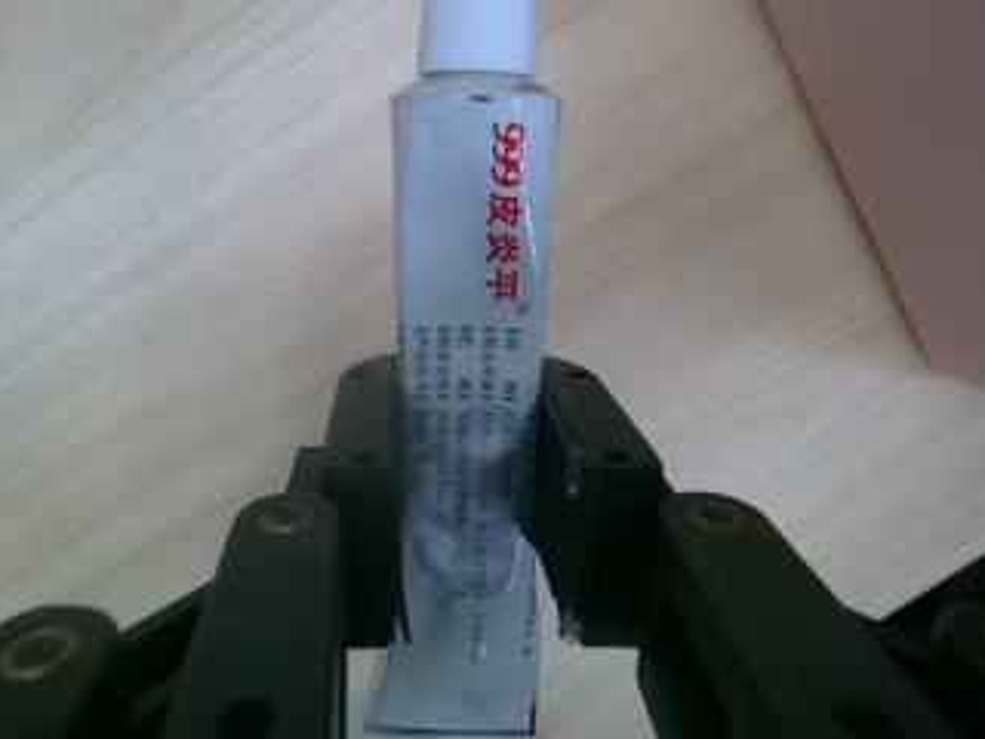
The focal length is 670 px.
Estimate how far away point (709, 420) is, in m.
0.181
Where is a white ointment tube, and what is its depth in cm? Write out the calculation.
Pixel: (466, 309)
Edge pixels: (398, 363), (540, 368)
Size in pixels = √((540 − 398)² + (368 − 363)²) = 142 px
Actual size ≈ 2.0 cm
Depth = focal length × actual size / size in pixels = 670 × 2.0 / 142 = 9.4 cm
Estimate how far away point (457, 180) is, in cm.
8.7
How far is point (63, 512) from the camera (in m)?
0.164
